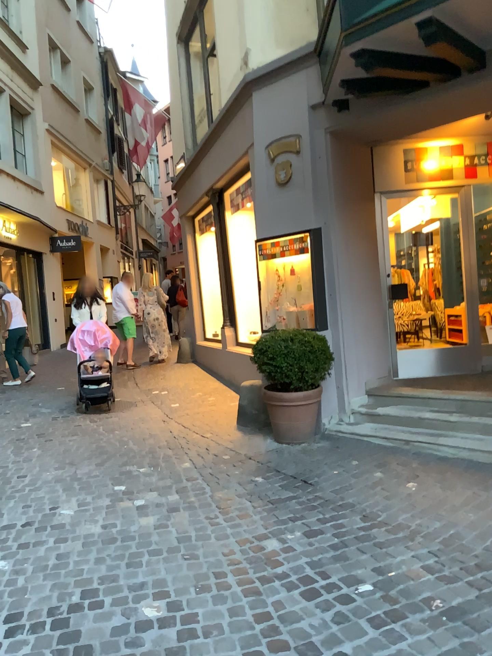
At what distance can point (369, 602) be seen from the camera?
2.38m

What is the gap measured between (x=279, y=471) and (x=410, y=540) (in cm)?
136

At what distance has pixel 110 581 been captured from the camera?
2627mm

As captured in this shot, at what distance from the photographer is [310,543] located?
294 centimetres

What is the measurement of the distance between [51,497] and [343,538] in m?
2.02

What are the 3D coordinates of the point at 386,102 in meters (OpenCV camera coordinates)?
(1.18, -1.81, 4.52)

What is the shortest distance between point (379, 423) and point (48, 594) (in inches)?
126

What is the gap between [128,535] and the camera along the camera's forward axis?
3.12 meters

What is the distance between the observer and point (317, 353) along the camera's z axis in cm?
473

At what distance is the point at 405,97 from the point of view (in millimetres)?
4434

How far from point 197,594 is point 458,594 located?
116 cm

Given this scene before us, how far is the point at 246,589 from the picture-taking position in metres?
2.52

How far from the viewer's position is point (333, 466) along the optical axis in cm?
417

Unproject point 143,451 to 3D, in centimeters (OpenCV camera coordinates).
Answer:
(-89, 114, 477)

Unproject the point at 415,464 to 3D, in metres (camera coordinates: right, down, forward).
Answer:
(1.29, 1.08, 4.13)

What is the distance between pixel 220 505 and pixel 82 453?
1727 millimetres

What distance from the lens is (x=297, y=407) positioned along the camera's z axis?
4730 millimetres
